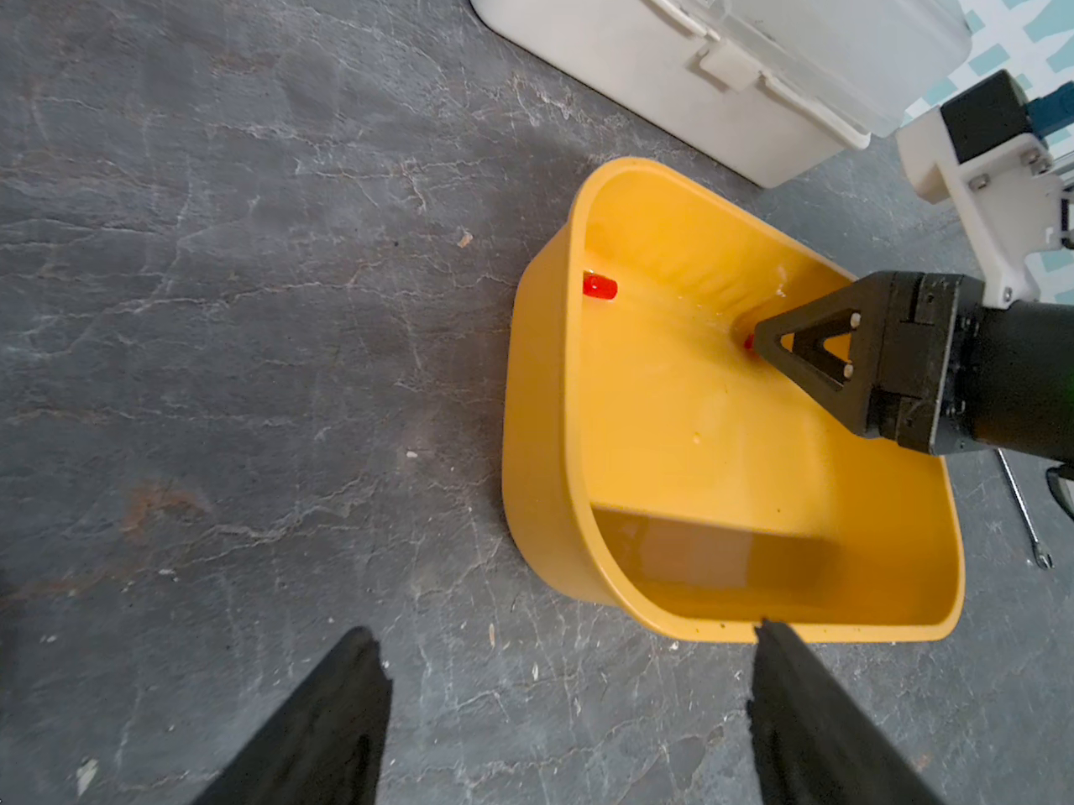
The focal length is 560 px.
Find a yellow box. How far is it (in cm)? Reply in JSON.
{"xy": [699, 506], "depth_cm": 27.1}
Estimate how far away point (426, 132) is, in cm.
24.8
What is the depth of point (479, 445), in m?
0.218
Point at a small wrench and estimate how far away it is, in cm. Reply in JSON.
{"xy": [1040, 551], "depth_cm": 50.1}
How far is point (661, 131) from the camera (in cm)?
35.4
